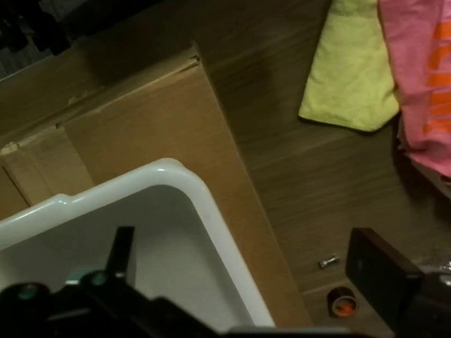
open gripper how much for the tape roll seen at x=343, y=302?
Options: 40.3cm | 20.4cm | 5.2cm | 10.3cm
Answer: 5.2cm
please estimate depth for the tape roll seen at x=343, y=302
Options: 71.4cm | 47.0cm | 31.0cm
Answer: 71.4cm
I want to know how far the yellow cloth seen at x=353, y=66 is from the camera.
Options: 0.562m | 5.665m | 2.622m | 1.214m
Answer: 0.562m
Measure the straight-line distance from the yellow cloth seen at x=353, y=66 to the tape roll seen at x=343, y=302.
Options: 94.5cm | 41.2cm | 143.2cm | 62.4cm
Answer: 41.2cm
